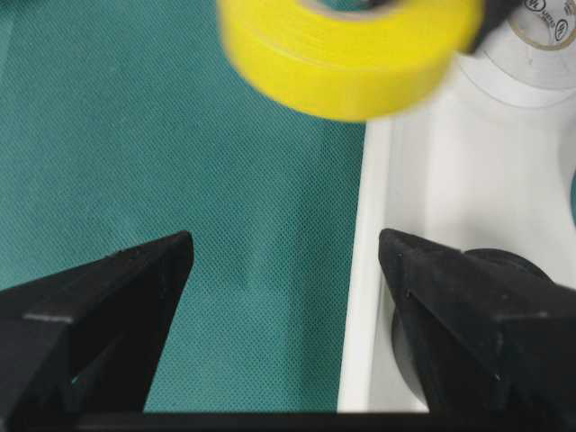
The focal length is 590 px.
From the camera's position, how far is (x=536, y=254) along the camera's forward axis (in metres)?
0.262

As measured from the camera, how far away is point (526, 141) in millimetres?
273

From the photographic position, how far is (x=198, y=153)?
24.8 centimetres

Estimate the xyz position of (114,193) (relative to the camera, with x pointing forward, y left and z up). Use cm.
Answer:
(23.9, 6.9, 1.2)

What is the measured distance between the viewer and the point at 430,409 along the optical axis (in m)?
0.121

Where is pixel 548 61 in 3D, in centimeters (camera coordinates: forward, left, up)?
(26.0, -11.8, 7.2)

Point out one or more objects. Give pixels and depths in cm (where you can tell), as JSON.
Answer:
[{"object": "white roll", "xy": [531, 55], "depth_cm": 25.9}, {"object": "black tape", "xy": [504, 261]}]

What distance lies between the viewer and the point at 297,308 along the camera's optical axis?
24.1 cm

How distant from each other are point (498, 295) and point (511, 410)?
20 mm

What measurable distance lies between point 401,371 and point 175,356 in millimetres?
92

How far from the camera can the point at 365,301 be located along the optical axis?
20.3cm

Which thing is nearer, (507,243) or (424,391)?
(424,391)

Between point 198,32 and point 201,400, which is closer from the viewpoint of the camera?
point 201,400

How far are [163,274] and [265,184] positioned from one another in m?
0.122

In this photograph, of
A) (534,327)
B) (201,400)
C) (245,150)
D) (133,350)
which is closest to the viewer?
(534,327)

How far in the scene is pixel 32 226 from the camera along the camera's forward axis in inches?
9.13

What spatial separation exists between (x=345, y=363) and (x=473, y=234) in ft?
0.317

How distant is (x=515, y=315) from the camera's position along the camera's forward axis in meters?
0.088
